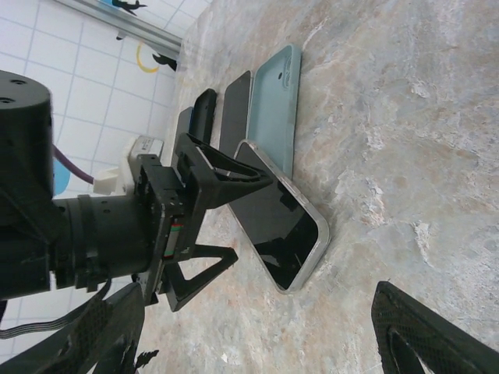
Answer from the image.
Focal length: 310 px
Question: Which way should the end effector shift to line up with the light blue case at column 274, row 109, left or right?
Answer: Looks like right.

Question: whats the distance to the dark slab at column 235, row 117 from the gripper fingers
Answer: Around 12.3 in, I'd say.

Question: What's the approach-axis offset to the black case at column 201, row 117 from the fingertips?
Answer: The black case at column 201, row 117 is 16.7 in ahead.

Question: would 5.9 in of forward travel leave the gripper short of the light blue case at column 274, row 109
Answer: Yes.

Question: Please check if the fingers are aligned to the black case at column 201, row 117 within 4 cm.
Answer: No.

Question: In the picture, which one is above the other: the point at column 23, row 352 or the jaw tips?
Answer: In the picture, the jaw tips are above the point at column 23, row 352.

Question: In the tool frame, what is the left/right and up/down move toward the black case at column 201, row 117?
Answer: It's 3.6 in to the left and 1.6 in down in the gripper's frame.

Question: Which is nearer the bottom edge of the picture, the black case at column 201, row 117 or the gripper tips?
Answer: The gripper tips are nearer the bottom of the picture than the black case at column 201, row 117.

